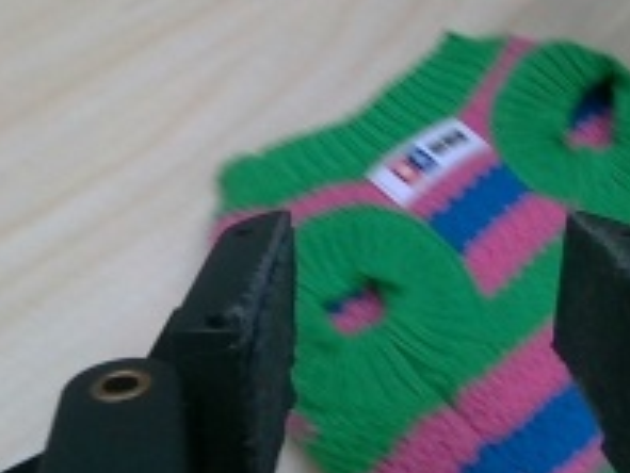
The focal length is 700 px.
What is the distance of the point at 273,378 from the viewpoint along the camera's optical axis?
8.7cm

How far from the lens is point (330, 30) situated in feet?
0.815

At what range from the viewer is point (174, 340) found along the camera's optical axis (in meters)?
0.075

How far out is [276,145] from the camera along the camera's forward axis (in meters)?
0.213

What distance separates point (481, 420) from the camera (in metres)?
0.161

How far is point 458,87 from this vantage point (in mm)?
225

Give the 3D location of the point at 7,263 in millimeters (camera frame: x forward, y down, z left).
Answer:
(190, 7, 81)

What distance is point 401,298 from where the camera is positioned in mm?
179

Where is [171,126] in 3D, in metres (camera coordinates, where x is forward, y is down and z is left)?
(0.220, -0.035, 0.044)

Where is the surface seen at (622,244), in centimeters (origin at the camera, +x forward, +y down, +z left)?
(8.9, 0.1, -4.1)

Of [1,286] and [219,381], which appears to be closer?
[219,381]

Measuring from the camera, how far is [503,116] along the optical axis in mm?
218

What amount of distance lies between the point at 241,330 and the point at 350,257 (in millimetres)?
112

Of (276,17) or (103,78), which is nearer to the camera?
(103,78)

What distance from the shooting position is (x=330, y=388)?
0.167 m

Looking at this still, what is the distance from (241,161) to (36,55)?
84 millimetres

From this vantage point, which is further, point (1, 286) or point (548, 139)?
point (548, 139)

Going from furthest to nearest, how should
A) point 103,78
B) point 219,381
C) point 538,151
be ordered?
point 103,78 > point 538,151 > point 219,381

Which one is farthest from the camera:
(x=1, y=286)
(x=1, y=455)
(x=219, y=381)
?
(x=1, y=286)

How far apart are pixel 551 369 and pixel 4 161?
0.165 meters

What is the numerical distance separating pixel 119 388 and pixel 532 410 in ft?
0.385

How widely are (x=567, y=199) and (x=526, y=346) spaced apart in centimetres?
5.3

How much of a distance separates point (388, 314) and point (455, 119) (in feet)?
0.243
